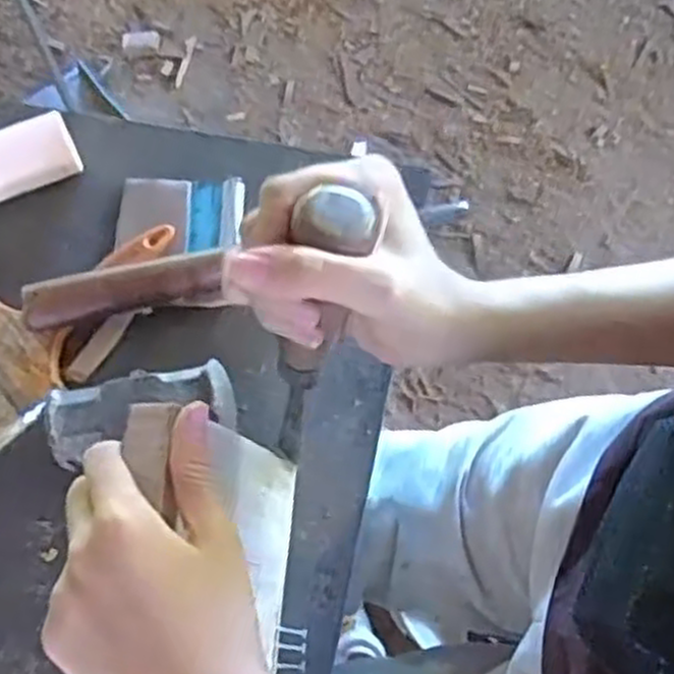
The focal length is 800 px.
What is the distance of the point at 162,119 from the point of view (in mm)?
1567

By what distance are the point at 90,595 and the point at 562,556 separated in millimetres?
313

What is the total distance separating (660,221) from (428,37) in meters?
0.556

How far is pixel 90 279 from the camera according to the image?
20.14 inches

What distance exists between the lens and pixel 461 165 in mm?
1450

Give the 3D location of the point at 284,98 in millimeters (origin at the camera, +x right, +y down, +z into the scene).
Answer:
(-95, -436, 1537)

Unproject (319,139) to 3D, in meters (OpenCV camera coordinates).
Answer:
(-0.030, -0.352, 1.501)

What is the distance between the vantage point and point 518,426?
582mm

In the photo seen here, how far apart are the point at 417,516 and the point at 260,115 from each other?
1132 mm

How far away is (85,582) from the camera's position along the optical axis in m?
0.296

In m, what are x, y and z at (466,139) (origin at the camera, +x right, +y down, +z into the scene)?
(0.236, -0.347, 1.474)

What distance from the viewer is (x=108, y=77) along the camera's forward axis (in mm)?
1598

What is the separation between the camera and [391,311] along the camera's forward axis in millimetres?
311

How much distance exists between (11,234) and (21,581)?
0.242 metres

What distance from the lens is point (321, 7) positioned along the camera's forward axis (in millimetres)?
1580

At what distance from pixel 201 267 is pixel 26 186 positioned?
146 millimetres

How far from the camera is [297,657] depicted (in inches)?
18.04

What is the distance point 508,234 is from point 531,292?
1.042 metres
